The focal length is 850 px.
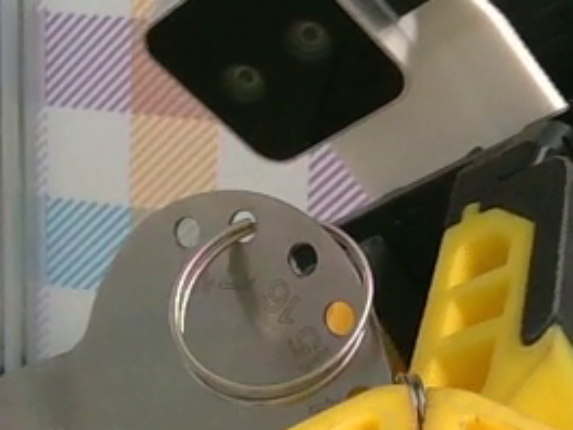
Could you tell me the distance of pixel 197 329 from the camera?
164mm

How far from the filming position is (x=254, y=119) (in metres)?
0.174

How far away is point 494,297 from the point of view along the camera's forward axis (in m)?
0.128

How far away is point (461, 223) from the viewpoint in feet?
0.491

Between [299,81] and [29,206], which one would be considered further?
[29,206]

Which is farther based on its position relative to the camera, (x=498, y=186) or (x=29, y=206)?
(x=29, y=206)

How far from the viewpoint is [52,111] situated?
2.750 feet

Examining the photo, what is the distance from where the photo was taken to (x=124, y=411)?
16.7 cm

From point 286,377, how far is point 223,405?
0.012 meters

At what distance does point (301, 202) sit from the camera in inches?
30.12

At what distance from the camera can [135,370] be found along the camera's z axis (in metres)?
0.166

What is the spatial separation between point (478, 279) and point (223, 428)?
58mm

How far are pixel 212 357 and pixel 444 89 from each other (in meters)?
0.074

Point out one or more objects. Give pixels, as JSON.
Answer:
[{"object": "keyring", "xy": [180, 305]}]

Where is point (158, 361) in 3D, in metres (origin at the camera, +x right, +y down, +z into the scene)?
(-0.023, 0.027, 0.165)

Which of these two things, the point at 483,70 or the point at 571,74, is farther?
the point at 571,74

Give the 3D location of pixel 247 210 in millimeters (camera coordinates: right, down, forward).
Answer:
(-7, -1, 162)
